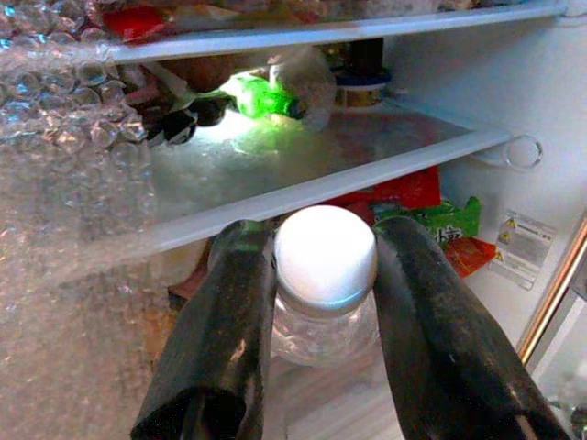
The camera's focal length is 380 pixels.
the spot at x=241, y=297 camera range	6.6cm
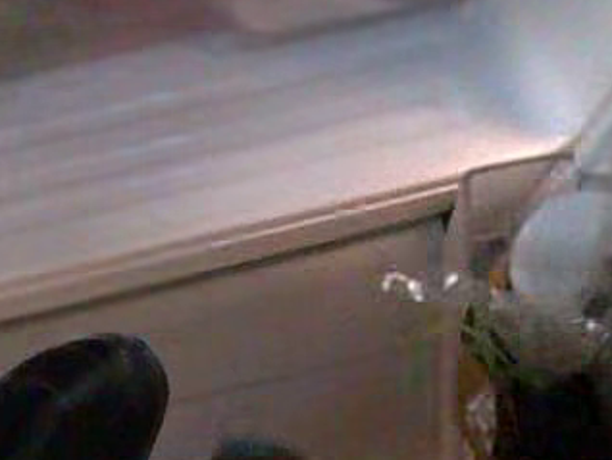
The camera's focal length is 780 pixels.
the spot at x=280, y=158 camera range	50.9cm
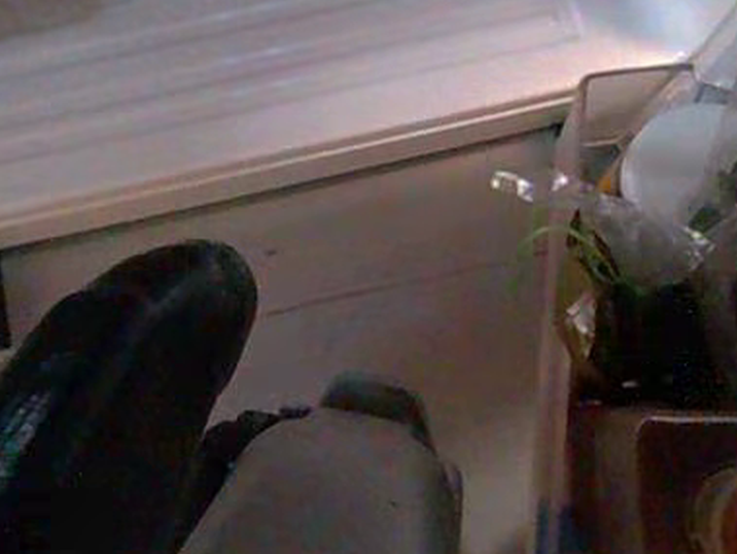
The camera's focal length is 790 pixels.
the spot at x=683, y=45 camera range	46.9cm
